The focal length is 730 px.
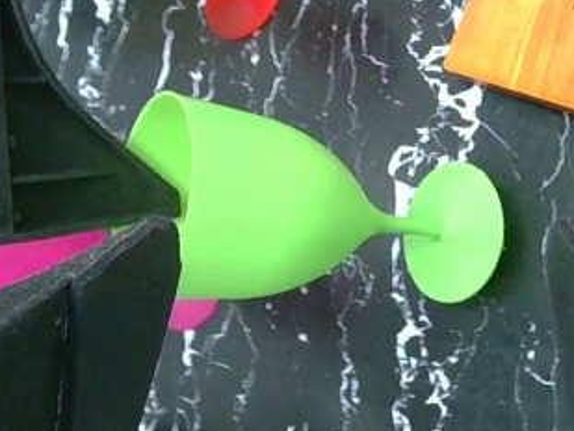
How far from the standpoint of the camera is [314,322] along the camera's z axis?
452mm

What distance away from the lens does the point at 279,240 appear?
0.289 meters

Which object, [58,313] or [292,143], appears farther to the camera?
[292,143]

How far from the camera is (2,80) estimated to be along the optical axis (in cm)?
28.1

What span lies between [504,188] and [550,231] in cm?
3.5

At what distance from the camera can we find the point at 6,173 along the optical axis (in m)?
0.285

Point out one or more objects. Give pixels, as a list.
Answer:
- green glass (260, 208)

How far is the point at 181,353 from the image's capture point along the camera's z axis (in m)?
0.519

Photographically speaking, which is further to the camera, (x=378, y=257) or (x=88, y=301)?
(x=378, y=257)

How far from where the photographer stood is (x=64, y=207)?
310 mm

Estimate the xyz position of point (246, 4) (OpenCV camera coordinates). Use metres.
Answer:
(-0.029, -0.152, 0.525)

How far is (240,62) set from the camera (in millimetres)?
525

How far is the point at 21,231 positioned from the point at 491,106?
245 mm

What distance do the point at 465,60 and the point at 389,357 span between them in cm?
17.2

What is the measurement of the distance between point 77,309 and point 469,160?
1.061ft

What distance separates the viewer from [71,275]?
11.2 cm

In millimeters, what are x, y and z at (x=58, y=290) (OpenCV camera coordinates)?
(-30, 10, 106)

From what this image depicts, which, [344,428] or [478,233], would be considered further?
[344,428]
